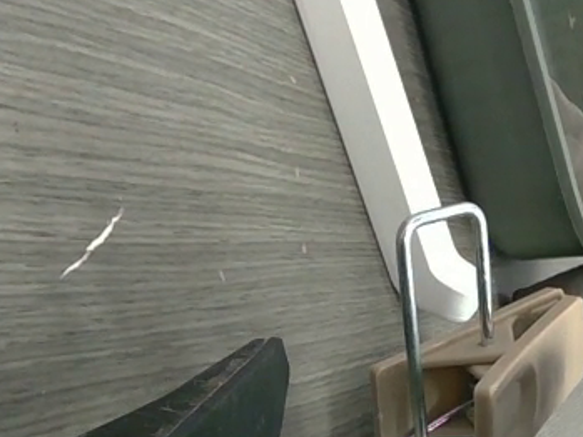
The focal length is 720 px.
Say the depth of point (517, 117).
13.4 in
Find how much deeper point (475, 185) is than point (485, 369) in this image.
9.3 in
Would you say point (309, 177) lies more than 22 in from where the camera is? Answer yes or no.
No
